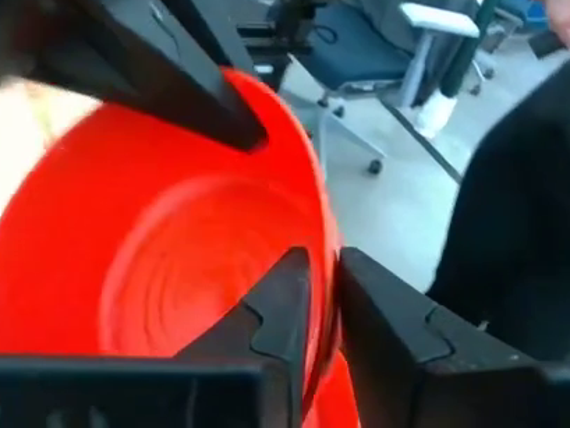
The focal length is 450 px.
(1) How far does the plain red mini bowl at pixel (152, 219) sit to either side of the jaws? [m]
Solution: It comes to 0.055 m to the left.
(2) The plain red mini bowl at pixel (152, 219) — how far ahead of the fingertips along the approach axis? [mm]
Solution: Roughly 56 mm.
